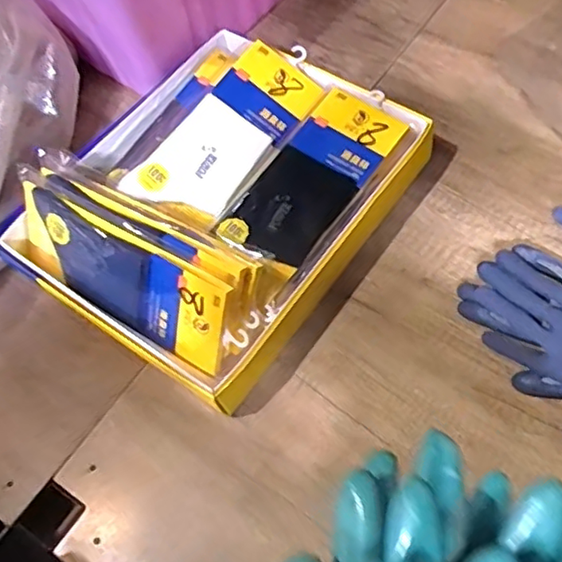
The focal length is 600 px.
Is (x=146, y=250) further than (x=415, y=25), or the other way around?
(x=415, y=25)

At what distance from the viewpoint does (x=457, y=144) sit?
2.134 feet

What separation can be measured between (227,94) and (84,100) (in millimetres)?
190

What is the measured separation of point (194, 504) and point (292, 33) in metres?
0.573

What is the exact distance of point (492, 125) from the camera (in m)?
0.647

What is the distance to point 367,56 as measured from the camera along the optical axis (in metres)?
0.739

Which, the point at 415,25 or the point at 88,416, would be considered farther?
the point at 415,25

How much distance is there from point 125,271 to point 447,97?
39.9 centimetres

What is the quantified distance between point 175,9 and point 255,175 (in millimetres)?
249

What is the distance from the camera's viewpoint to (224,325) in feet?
1.678

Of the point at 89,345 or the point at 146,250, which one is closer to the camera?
the point at 146,250

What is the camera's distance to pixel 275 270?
53.7cm

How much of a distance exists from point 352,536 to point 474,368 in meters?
0.322

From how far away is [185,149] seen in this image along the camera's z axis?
1.978 feet

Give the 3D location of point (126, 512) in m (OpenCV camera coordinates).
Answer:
(-0.129, 0.194, 0.513)

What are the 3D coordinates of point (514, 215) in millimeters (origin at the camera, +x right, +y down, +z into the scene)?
(239, -67, 601)

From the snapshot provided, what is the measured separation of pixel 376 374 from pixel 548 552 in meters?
0.293

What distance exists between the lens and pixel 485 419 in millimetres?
509

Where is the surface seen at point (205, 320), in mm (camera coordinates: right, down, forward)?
(-63, 34, 515)

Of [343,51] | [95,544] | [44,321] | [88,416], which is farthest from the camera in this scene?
[343,51]

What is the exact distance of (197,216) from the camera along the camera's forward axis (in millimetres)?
577

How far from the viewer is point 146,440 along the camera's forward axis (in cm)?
53.5

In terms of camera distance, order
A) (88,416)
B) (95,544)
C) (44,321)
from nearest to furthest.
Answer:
(95,544)
(88,416)
(44,321)
